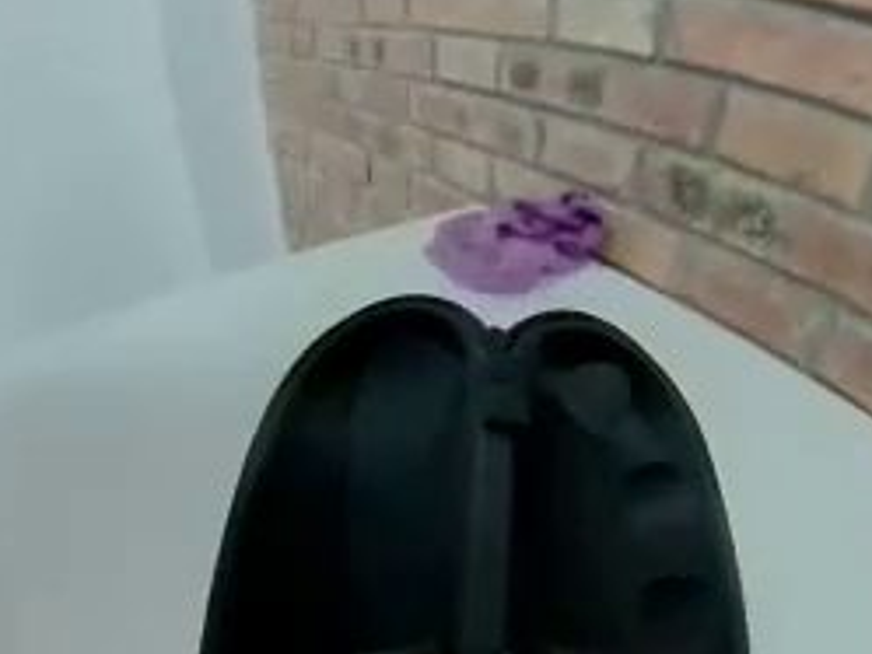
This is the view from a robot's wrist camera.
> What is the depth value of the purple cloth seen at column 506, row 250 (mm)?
Roughly 425 millimeters.
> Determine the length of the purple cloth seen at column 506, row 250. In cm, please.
Roughly 14.9 centimeters.
